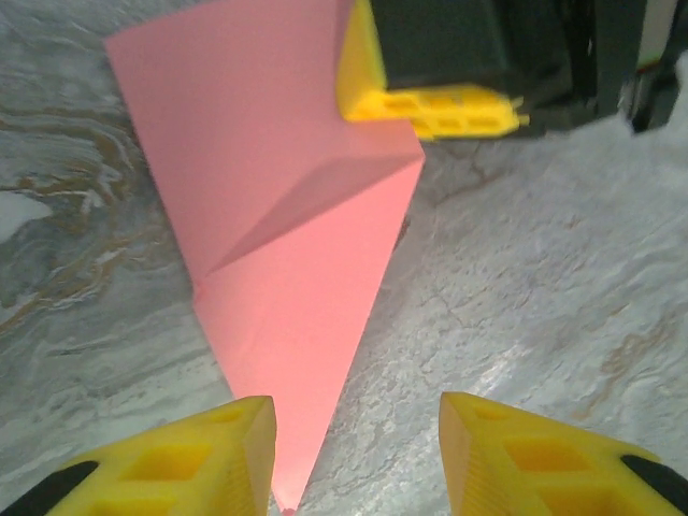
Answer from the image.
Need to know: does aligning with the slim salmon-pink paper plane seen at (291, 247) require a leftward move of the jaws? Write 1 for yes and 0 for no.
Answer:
1
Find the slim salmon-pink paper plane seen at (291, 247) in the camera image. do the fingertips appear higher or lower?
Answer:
The fingertips are lower in the camera image.
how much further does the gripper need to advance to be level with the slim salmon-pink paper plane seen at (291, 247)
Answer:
6.8 centimetres from the fingertips.
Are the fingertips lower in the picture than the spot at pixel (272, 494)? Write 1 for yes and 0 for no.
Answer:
0.
